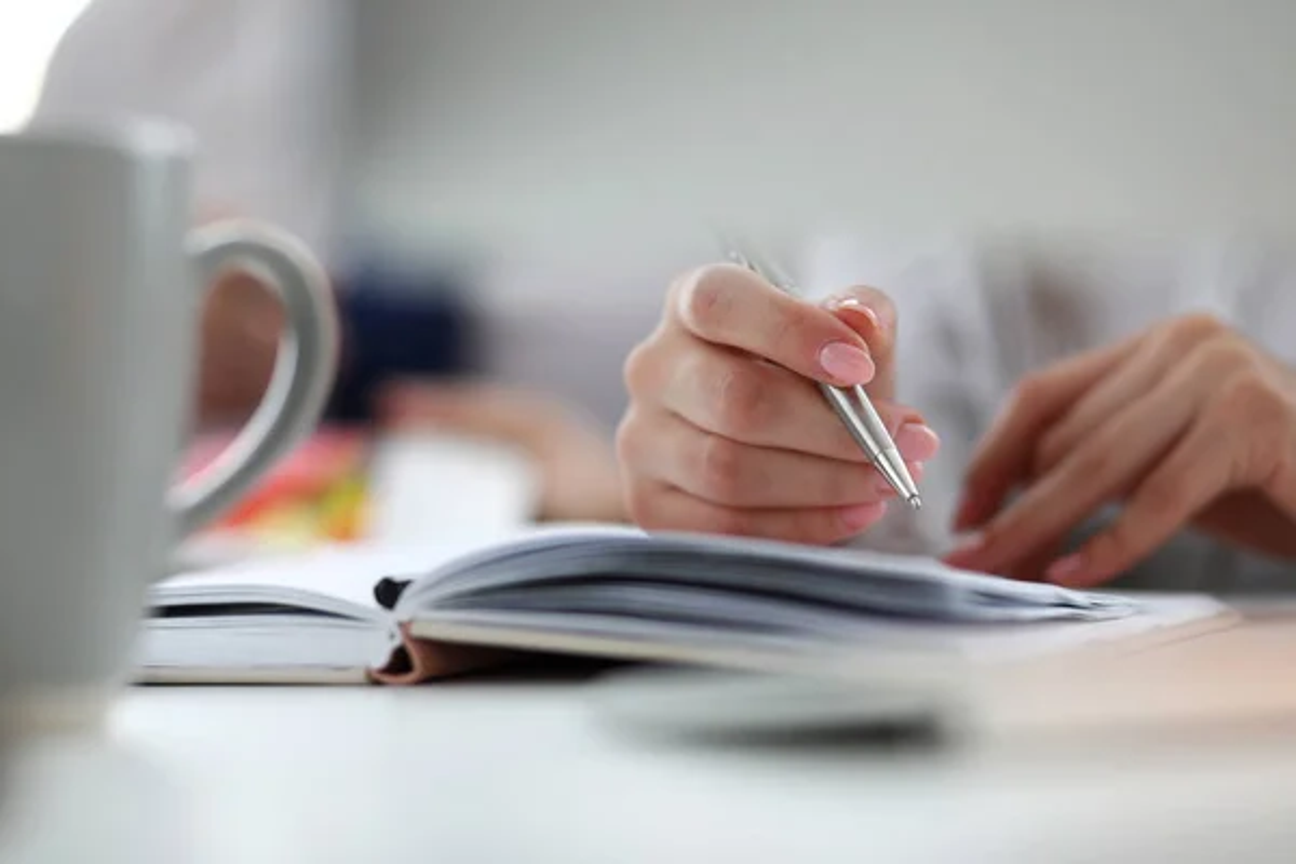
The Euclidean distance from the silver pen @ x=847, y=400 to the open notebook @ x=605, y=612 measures 9.0 cm.
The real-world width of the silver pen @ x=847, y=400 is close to 1.0 cm.
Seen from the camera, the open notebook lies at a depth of 66.9 cm.
